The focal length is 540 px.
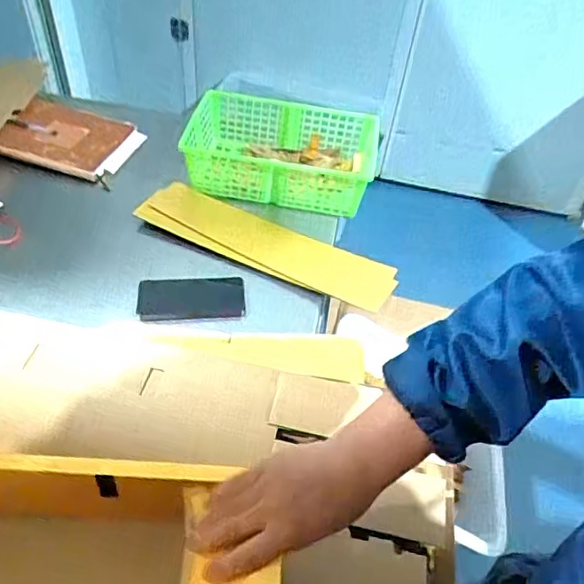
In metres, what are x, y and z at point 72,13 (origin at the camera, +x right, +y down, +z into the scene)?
(-0.788, -0.995, 1.965)

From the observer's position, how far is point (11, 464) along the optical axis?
0.453 metres

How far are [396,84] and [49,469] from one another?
1.717m

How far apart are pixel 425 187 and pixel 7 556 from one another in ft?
6.237

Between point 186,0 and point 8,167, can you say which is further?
point 186,0

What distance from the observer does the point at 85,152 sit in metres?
0.992

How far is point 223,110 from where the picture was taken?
3.414 feet

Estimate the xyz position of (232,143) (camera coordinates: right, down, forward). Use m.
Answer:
(-0.118, -0.296, 1.091)

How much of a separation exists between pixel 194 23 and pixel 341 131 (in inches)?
41.95

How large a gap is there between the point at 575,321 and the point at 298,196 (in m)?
0.653

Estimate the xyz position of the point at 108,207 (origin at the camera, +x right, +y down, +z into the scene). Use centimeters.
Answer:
(-32.6, -15.0, 95.9)

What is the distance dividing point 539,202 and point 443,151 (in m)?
0.415

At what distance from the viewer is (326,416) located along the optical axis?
59.6 centimetres

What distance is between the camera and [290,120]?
106.1 centimetres

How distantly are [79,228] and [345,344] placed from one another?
50.5cm

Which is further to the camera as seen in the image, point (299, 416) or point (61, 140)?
point (61, 140)

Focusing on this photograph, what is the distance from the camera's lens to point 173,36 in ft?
6.415

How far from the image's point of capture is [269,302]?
82.2 centimetres

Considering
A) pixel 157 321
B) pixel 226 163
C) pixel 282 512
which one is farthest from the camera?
pixel 226 163

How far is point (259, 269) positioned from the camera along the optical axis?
856 millimetres

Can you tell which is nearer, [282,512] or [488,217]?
[282,512]

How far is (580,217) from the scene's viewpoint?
202.7cm

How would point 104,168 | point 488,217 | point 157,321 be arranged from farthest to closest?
point 488,217 → point 104,168 → point 157,321
